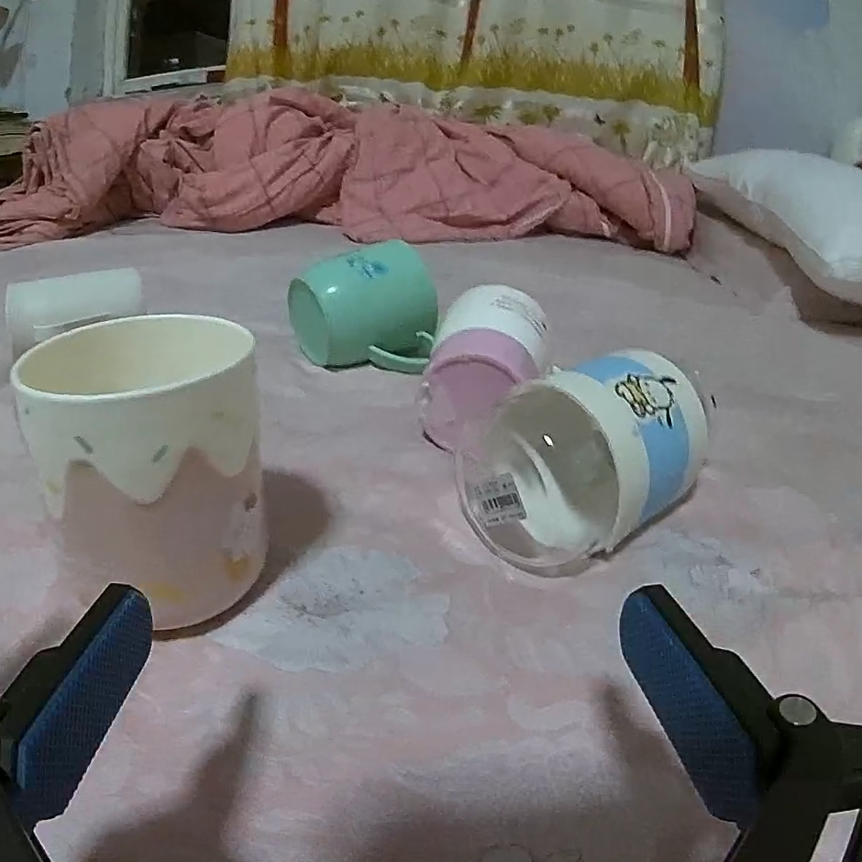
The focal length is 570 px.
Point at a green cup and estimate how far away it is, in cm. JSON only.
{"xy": [364, 303], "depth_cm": 39.7}
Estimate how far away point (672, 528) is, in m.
0.240
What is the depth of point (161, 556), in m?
0.159
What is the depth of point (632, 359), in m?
0.247
